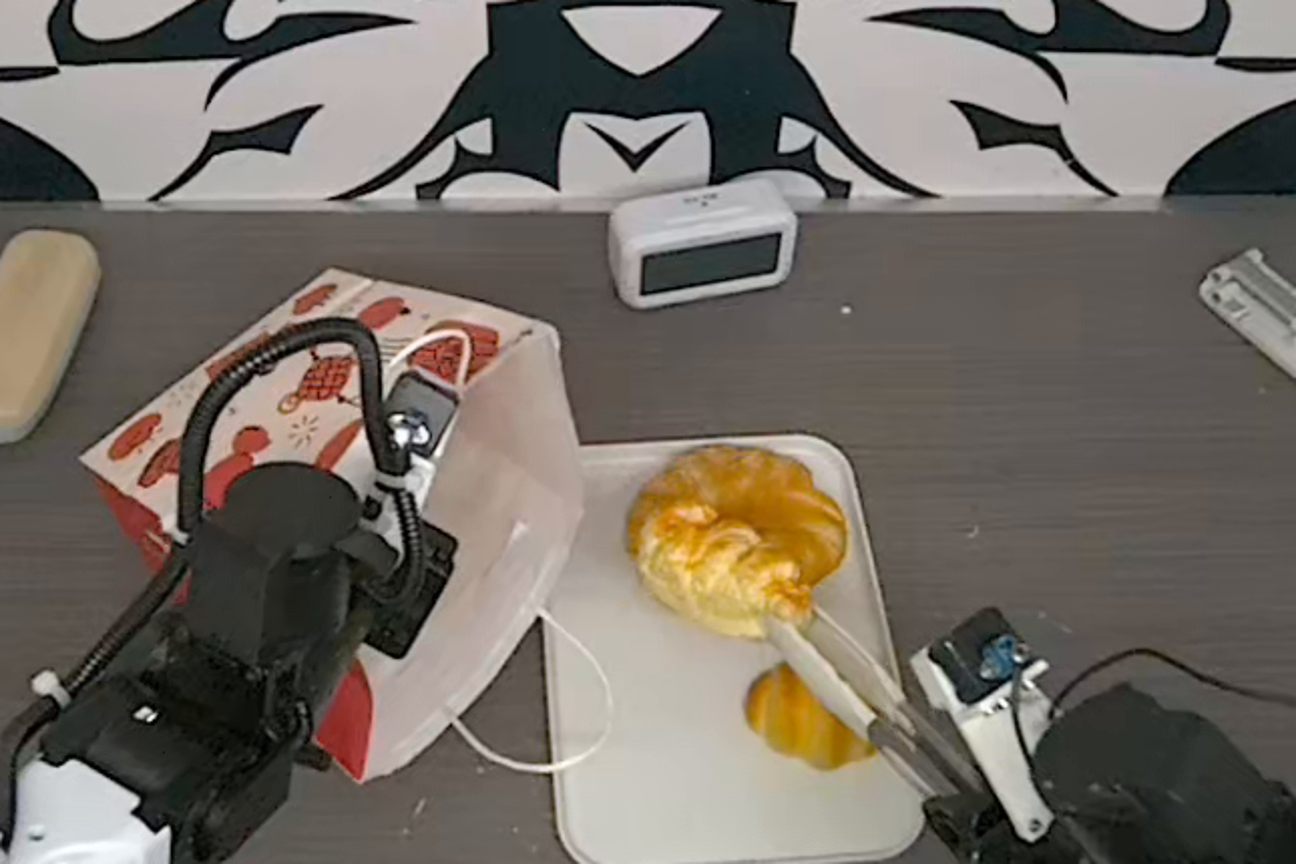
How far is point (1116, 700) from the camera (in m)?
0.568
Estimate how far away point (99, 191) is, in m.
1.266
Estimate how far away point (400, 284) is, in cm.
98.5
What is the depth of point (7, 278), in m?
1.132
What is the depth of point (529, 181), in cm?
127.4
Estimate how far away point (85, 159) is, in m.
1.242
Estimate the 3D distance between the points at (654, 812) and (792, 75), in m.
0.580
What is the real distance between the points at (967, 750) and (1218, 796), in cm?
13.6
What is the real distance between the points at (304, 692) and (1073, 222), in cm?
86.3
